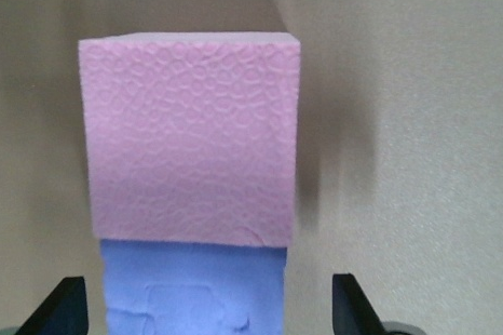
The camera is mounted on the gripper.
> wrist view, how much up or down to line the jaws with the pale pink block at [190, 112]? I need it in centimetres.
6.9 cm up
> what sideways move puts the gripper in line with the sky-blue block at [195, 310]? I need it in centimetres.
0.3 cm left
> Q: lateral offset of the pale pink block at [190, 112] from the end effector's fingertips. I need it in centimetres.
0.3 cm left
